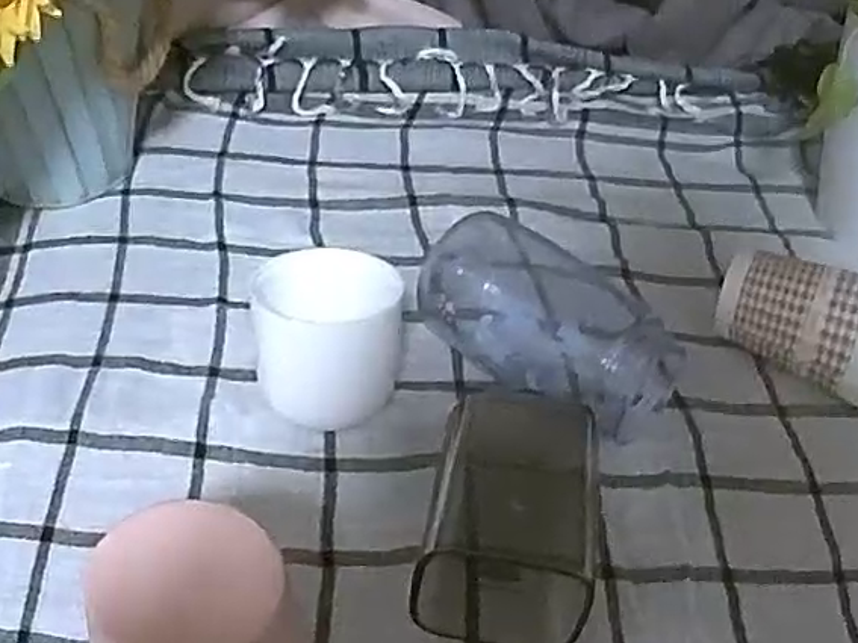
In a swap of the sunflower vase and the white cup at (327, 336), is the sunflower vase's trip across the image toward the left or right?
right
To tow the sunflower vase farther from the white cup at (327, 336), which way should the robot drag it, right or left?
left
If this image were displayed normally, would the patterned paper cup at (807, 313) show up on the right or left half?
right
